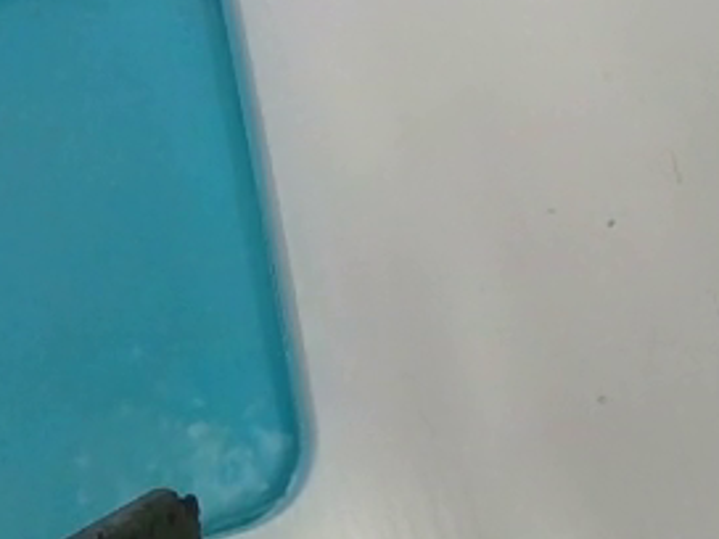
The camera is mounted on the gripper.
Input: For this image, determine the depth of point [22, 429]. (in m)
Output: 0.352
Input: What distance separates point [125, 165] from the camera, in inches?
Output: 14.3
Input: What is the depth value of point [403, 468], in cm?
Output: 32.8
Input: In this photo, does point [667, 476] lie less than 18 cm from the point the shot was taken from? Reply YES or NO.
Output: NO
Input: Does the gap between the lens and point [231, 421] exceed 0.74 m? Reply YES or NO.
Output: NO
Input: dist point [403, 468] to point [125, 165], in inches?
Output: 4.9
